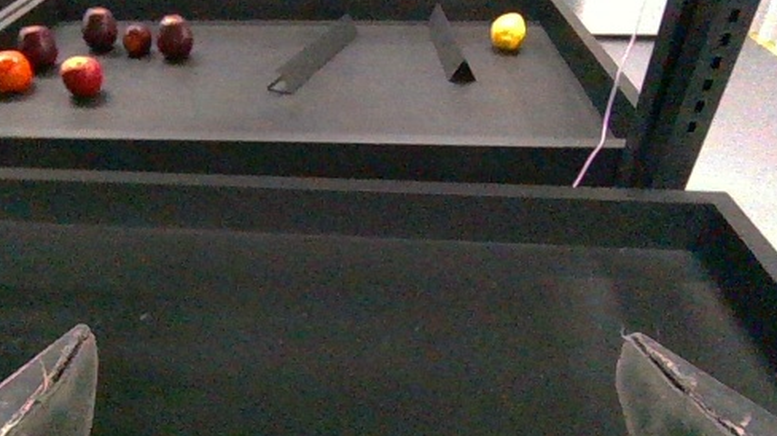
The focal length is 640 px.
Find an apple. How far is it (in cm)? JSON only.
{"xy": [83, 72], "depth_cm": 114.7}
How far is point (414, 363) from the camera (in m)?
0.622
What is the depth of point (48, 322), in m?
0.679
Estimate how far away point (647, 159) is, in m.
0.757
